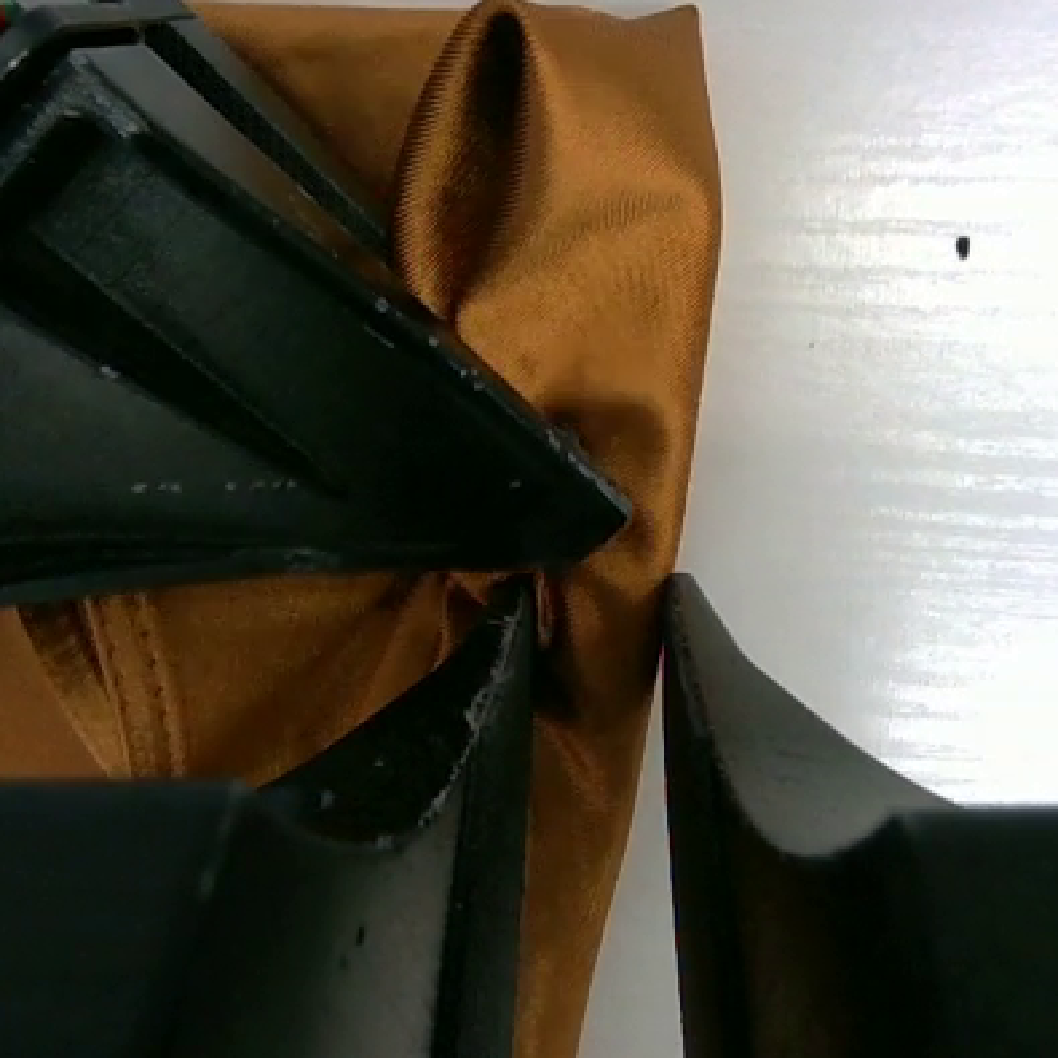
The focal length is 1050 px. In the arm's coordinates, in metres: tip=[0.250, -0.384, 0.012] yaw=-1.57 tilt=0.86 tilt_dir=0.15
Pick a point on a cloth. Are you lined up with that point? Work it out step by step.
Cloth: pixel (531, 143)
Going straight down, the gripper lands at: (592, 602)
Offset right in the image ≈ -0.005 m
Offset up in the image ≈ 0.062 m
Image right, in the arm's axes = (cos(yaw), sin(yaw)) = (cos(-1.57), sin(-1.57)) = (0.001, -1.000)
Image up, in the arm's axes = (-sin(yaw), cos(yaw)) = (1.000, 0.001)
Move = offset right * image right + offset up * image up = -0.005 * (0.001, -1.000) + 0.062 * (1.000, 0.001) = (0.062, 0.005) m
Target = tip + move = (0.250, -0.384) + (0.062, 0.005) = (0.312, -0.379) m
Length of the move = sqrt(0.062^2 + 0.005^2) = 0.062 m
Lined up (within 0.02 m)? 0.062 >= 0.02, so no
